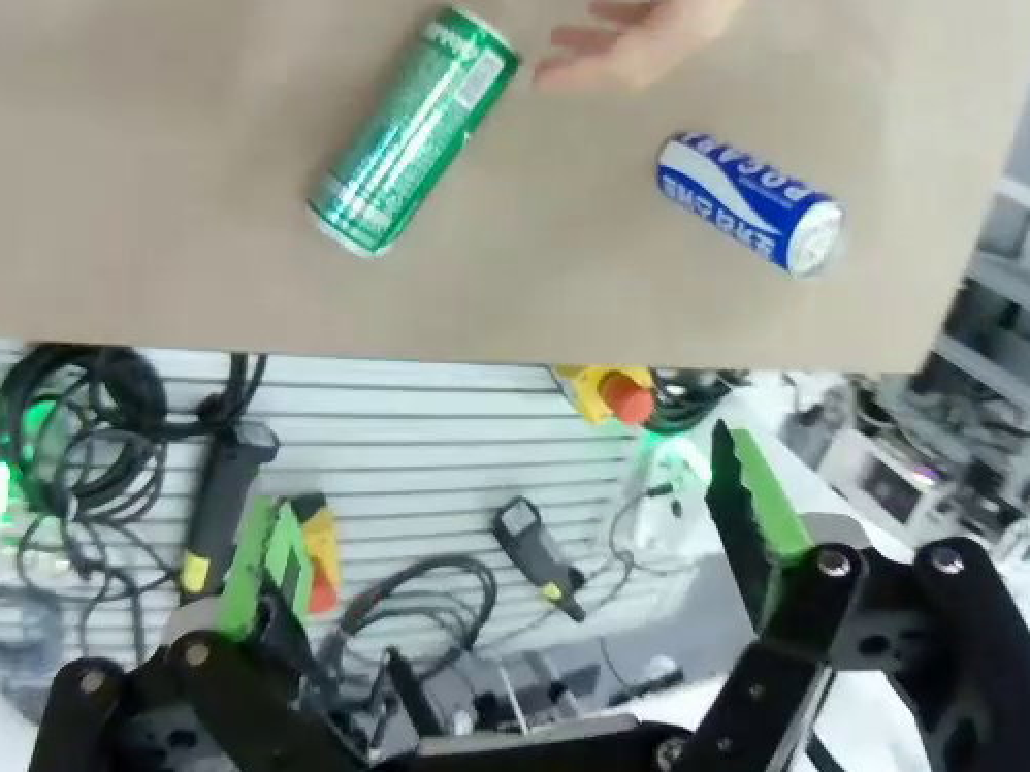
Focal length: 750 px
> What is the longest dimension of the green can at pixel (459, 69)? (in millimeters) Spell it out.
One hundred thirty-one millimetres.
> Looking at the green can at pixel (459, 69), how wide is it? (in millimeters) Spell it out.
Forty-five millimetres.
> Depth estimate for the green can at pixel (459, 69), please. (in millimeters) Spell it out.
Three hundred sixty millimetres.
